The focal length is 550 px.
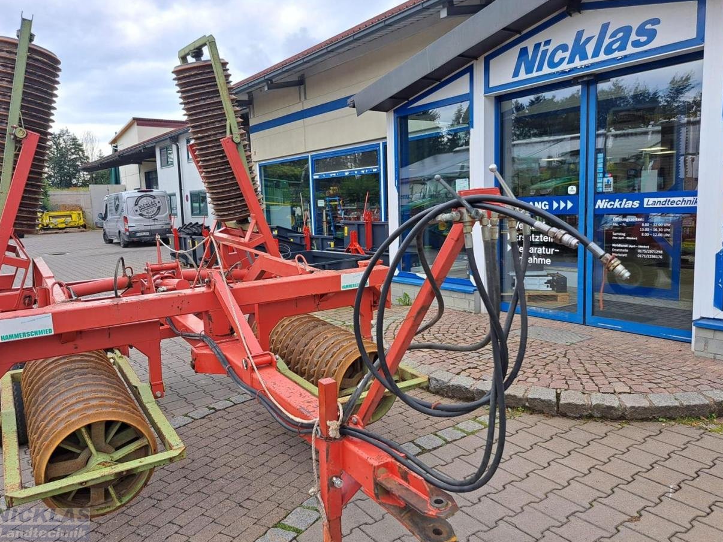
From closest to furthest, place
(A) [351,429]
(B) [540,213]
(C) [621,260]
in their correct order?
(B) [540,213], (A) [351,429], (C) [621,260]

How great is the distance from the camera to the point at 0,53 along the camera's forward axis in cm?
476

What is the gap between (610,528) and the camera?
2.83 m

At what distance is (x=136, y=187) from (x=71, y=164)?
98.8ft

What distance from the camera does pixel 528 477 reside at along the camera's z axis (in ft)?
11.0

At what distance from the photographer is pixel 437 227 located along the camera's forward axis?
7.67 m

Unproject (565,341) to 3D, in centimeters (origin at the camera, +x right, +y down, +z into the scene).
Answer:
(206, 71, 556)

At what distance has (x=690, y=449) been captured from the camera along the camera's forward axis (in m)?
3.60

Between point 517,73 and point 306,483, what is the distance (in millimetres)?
4972

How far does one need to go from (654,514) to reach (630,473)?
0.43m

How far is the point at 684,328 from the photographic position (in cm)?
534

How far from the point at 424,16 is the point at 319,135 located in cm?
417

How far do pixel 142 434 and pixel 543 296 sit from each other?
500cm

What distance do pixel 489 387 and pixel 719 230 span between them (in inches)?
95.1

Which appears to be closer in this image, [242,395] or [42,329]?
[42,329]

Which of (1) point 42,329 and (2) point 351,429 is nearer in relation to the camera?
(2) point 351,429

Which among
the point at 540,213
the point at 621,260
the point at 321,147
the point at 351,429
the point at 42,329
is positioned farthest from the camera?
the point at 321,147

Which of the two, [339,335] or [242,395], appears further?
[242,395]

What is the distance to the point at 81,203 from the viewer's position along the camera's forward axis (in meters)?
40.5

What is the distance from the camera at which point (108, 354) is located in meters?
4.14

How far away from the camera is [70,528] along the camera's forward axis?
301 cm

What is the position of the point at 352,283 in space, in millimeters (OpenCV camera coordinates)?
(-62, 89, 3888)

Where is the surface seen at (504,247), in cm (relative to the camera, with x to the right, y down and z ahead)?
(177, -29, 685)
